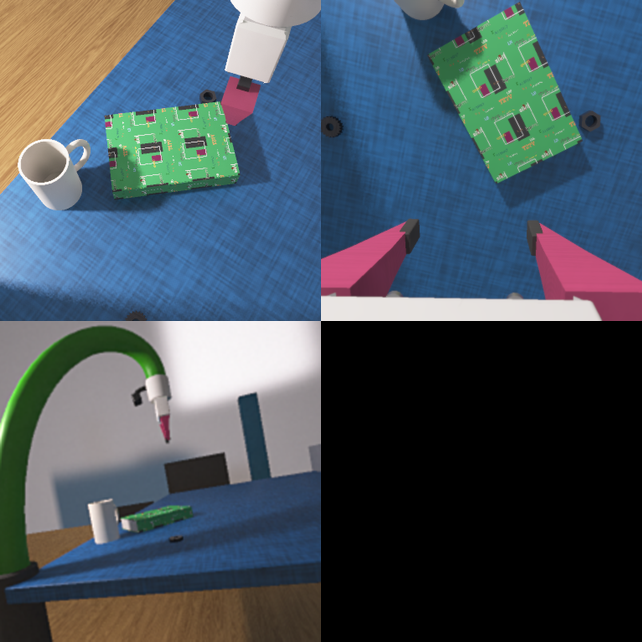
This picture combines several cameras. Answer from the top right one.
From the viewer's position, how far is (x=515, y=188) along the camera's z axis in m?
0.393

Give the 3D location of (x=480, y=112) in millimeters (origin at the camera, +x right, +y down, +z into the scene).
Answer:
(-2, -64, 338)

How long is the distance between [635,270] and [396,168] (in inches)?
16.57

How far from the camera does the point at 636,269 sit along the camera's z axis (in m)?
0.412

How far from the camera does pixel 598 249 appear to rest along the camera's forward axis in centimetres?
40.8

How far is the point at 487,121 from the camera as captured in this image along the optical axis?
0.340 metres

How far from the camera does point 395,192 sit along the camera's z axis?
1.327 ft

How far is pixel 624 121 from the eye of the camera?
36.4 cm

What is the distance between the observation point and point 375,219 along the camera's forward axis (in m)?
0.416

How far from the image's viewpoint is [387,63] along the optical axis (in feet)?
1.197

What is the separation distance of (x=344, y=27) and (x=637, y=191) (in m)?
0.490

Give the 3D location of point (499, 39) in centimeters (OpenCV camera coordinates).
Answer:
(2.3, -15.1, 31.8)

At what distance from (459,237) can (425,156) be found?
0.469 feet

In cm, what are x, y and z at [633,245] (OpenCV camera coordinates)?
(24.5, 13.7, 40.3)

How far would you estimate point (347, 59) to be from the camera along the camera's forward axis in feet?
1.203
